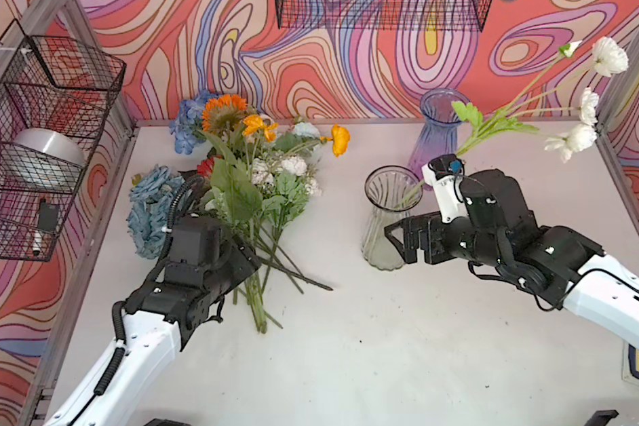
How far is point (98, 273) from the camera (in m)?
0.975
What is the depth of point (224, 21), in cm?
107.3
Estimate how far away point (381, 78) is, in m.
1.199
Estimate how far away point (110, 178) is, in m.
1.181
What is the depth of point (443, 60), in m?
1.164
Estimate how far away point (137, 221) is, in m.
0.889
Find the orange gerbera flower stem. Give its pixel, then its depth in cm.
(219, 112), 99.4 cm
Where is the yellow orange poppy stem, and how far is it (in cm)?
(340, 137), 104.9 cm
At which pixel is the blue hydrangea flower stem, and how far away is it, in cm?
(186, 127), 112.6 cm
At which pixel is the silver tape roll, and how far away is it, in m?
(40, 157), 0.708 m
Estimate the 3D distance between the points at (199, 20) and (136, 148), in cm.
34.7
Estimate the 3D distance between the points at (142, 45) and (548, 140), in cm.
87.2
